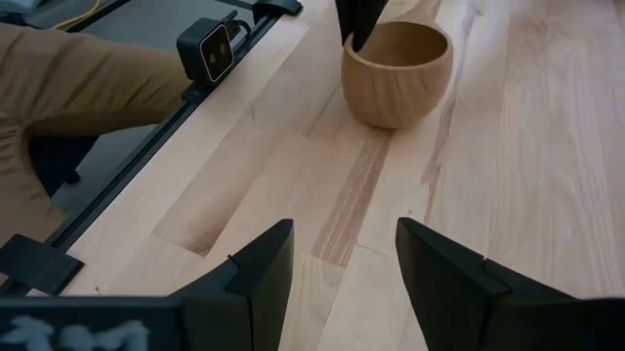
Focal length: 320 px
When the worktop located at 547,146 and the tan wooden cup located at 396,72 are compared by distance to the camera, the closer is the tan wooden cup.
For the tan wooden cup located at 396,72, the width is 91 mm.
